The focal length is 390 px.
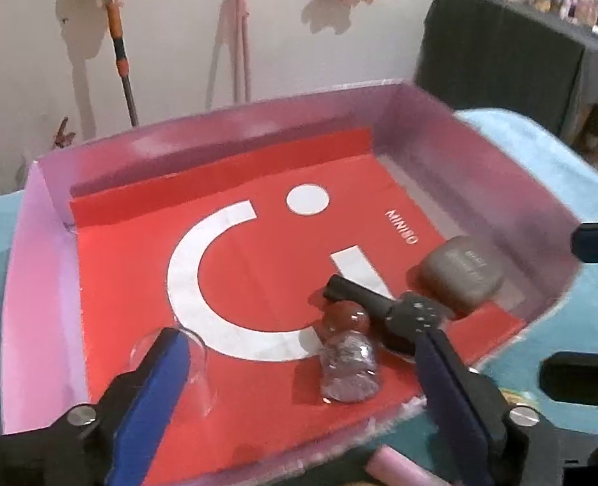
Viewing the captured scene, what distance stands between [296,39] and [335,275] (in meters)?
1.199

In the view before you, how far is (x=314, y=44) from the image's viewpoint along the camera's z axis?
1.243m

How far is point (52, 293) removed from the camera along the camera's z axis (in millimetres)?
206

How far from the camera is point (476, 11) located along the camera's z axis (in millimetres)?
1089

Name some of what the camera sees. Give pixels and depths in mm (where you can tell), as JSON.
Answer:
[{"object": "black nail polish bottle", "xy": [403, 321], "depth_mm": 208}, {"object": "pink-walled tray", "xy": [42, 286], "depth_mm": 194}, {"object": "brown round cap", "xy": [345, 318], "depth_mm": 206}, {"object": "clear cup", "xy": [197, 386]}, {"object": "grey earbud case", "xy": [461, 267], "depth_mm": 235}, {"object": "dark table", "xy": [528, 62], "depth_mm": 976}]

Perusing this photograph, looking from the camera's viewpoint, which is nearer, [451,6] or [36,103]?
[36,103]

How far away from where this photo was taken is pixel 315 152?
0.322 m

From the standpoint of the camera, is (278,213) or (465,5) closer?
(278,213)

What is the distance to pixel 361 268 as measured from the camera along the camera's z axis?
259mm

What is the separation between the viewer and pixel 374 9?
1221 millimetres

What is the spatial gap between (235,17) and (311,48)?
318mm

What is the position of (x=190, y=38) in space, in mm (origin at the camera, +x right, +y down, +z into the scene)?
(-333, -628, 1066)

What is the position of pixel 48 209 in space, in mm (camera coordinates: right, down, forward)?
(-177, -23, 239)

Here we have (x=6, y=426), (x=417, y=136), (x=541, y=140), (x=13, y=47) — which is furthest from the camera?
(x=13, y=47)

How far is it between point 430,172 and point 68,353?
0.309m

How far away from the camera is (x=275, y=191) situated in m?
0.309

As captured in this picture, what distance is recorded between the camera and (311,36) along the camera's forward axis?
1.218 meters

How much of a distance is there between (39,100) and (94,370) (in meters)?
1.168
